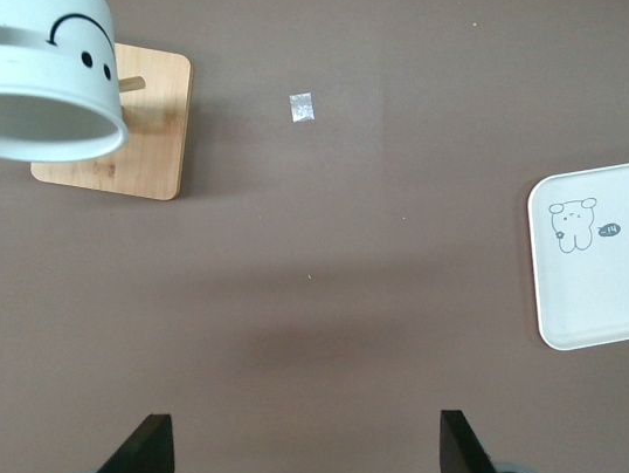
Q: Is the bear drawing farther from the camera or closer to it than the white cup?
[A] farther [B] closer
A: A
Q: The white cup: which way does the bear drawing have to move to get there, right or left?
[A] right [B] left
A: B
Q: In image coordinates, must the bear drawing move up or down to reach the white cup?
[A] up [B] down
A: A
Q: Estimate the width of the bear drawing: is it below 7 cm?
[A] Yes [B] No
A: A
